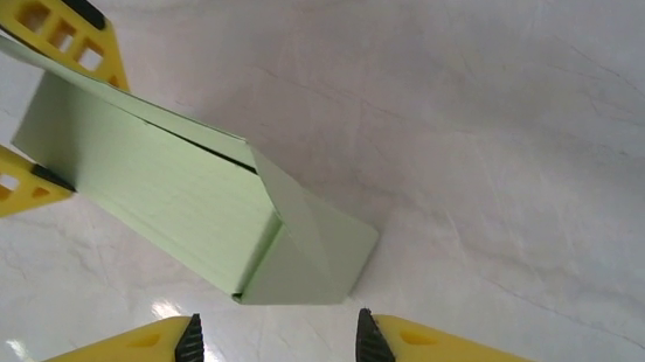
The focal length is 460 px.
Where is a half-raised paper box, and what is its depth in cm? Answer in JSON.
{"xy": [188, 183], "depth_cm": 16.2}
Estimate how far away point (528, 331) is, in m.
0.20
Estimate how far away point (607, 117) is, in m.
0.20
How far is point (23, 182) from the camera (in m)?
0.18
